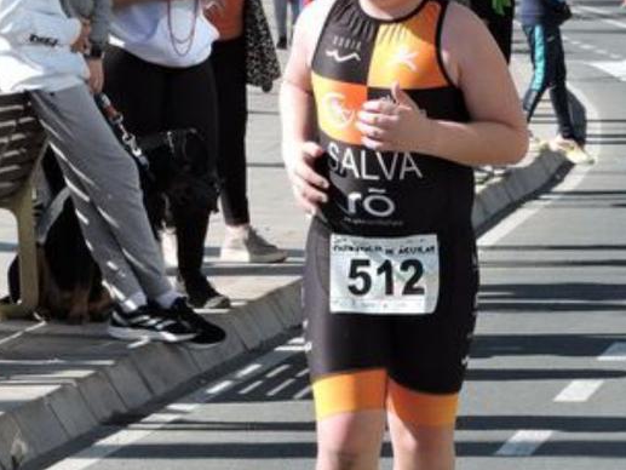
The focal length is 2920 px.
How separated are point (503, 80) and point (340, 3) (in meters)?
0.43

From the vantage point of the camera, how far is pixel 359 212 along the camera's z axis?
6.63m

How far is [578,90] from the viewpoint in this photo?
2860 centimetres

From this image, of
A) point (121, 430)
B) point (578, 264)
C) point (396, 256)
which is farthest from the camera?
point (578, 264)

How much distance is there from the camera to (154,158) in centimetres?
1144

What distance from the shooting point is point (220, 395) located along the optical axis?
10581 millimetres

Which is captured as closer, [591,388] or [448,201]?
[448,201]

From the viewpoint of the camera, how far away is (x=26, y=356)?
415 inches

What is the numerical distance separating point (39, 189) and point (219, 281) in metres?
1.32

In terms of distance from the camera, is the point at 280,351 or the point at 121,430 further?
the point at 280,351

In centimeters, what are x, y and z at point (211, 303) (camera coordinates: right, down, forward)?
(-42, 28, 1192)

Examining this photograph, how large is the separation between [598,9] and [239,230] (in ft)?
111

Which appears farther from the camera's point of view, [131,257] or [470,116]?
[131,257]

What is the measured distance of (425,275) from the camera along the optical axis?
6595mm

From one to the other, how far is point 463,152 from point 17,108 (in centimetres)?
462

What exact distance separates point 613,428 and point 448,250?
335 centimetres

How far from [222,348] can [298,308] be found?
1240 millimetres

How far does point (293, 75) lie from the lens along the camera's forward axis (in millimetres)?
6818

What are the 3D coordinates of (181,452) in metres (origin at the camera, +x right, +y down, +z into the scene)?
(-0.43, 0.70, 9.42)

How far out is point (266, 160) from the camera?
18970 mm

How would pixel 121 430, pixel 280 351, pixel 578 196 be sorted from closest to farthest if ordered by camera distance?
1. pixel 121 430
2. pixel 280 351
3. pixel 578 196

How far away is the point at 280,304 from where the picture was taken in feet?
40.7

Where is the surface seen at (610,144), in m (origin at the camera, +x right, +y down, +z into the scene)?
(2.27, -0.69, 22.32)
